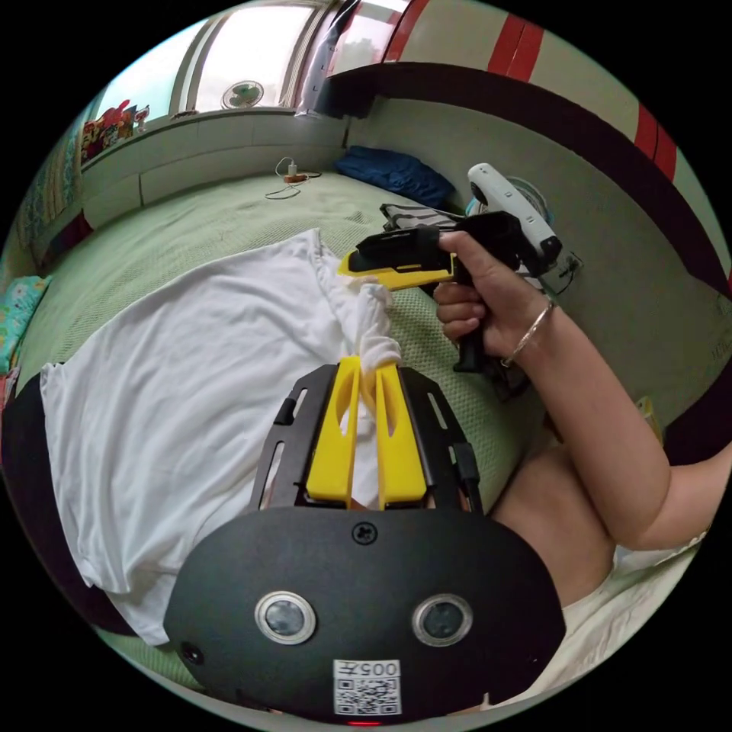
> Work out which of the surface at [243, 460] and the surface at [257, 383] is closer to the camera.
The nearer one is the surface at [243, 460].
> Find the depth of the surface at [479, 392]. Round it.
Looks like 0.29 meters.
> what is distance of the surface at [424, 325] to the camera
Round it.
About 0.33 meters from the camera.
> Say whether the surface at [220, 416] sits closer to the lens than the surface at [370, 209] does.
yes
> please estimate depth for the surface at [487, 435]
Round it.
Its depth is about 0.25 meters.
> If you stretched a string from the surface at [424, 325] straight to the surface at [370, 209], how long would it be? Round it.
Around 0.61 meters, point to point.
